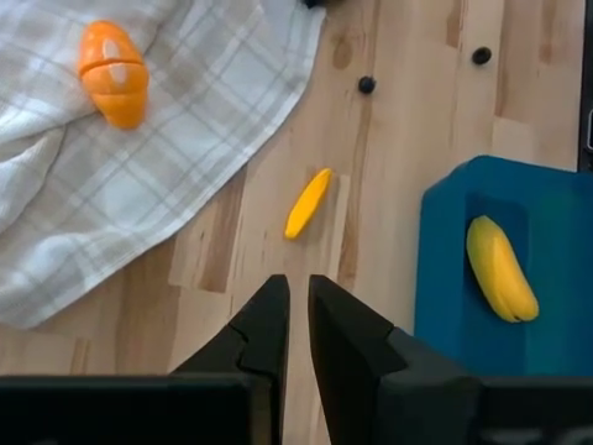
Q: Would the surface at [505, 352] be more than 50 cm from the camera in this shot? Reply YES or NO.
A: NO
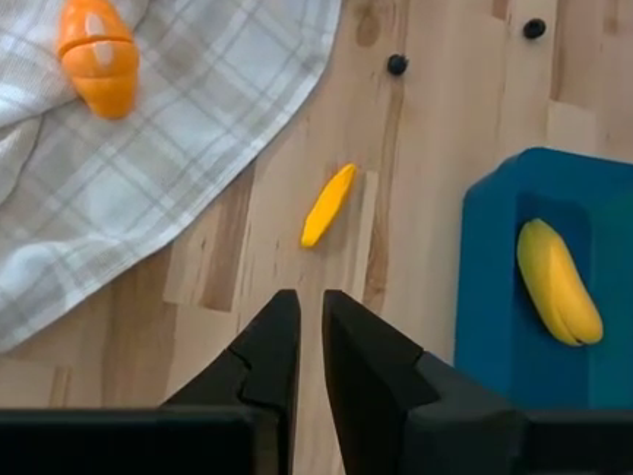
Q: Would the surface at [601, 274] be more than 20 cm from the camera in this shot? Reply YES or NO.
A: YES
